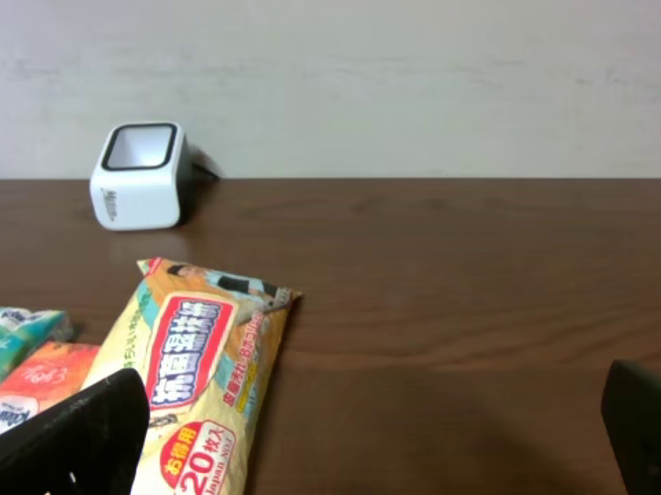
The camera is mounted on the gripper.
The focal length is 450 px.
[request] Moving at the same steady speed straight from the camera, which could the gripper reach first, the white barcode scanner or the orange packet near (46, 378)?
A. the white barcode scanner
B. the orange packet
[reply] B
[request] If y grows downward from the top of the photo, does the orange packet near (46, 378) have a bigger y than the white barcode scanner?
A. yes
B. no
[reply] A
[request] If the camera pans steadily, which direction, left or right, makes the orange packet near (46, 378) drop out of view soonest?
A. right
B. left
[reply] A
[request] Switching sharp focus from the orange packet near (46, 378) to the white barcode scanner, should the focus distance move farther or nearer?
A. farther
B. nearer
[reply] A
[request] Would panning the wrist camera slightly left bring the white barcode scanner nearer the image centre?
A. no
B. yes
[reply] B
